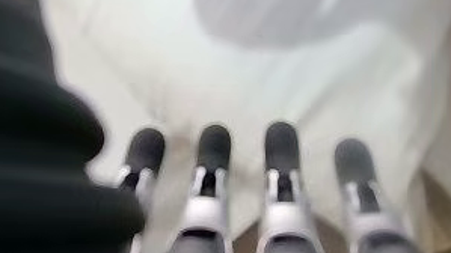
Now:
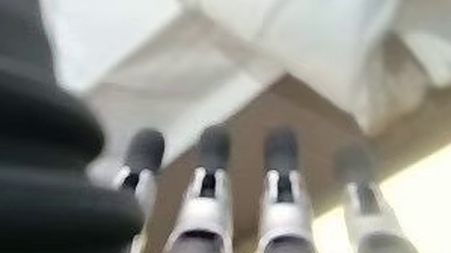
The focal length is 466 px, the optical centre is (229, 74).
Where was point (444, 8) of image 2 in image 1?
out of view
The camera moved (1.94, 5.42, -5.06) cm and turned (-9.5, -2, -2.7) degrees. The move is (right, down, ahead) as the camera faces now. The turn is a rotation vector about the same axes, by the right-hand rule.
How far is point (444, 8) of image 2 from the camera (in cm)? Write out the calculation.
Match in image 1: out of view, so can't triangulate
Estimated depth ~ 43.6 cm
